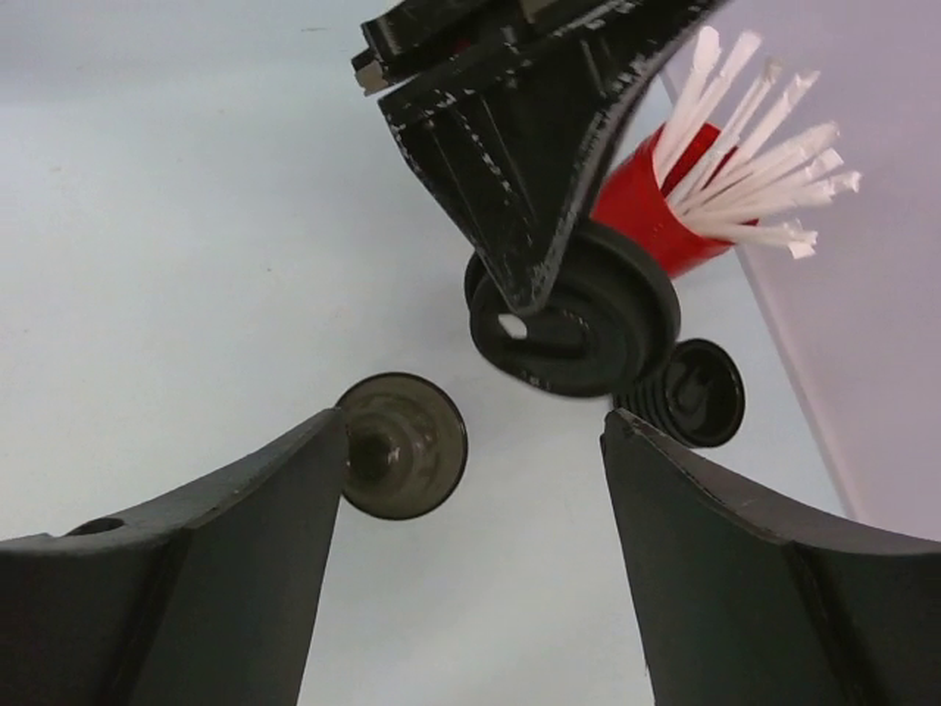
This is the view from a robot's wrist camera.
Query: Which of the black lid located at <406, 430> or the red cup located at <632, 206> leaves more empty space between itself and the bottom of the image?
Result: The red cup.
Query: If this image were a map with north pointing up, which of the black lid located at <406, 430> or the red cup located at <632, 206> would lie further north?
Result: The red cup.
Query: After mirroring the image left-to-right, would the black lid located at <406, 430> sit to the right or left of the red cup located at <632, 206>?
Result: Right.
Query: After a horizontal flip of the picture, would the black lid located at <406, 430> sit further to the left or right than the red cup located at <632, 206>?
Result: Right.
